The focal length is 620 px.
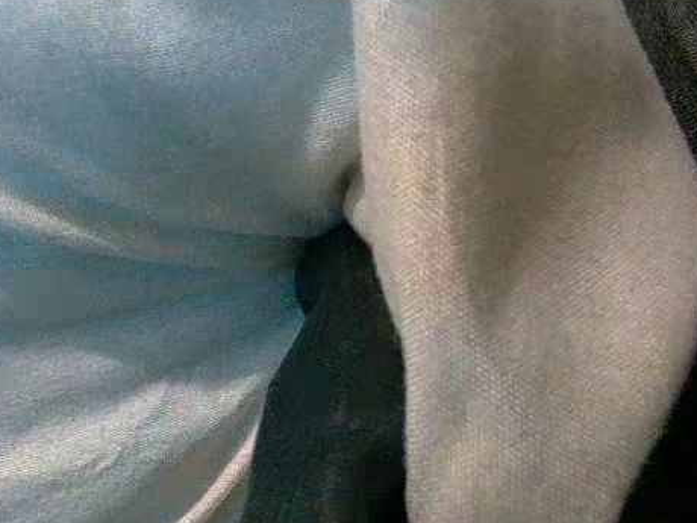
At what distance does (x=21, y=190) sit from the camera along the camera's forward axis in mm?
77

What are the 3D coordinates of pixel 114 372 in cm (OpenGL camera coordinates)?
(-3.3, -1.6, -9.1)

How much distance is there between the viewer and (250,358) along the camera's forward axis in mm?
94

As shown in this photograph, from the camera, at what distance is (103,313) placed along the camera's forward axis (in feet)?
0.293

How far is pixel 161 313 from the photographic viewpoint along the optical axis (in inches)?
3.58

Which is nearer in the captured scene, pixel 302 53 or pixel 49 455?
pixel 302 53

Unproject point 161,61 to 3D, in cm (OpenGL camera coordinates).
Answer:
(-1.9, 2.0, -6.1)

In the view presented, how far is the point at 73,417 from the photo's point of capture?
9.0 centimetres

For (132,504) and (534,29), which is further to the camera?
(132,504)

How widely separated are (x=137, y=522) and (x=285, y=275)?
4.1 centimetres

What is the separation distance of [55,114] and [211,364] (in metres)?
0.043

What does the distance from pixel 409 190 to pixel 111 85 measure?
1.29 inches

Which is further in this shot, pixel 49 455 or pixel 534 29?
pixel 49 455

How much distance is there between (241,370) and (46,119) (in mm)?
45

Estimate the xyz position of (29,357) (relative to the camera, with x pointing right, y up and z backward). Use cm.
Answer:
(-4.5, -1.3, -9.0)

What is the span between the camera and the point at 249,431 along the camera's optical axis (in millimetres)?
95

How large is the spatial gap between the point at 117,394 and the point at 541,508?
0.062 m

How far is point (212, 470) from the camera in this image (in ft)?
0.305

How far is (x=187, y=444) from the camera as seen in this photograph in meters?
0.092

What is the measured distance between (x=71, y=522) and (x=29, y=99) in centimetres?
5.8

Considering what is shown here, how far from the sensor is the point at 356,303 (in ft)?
0.214
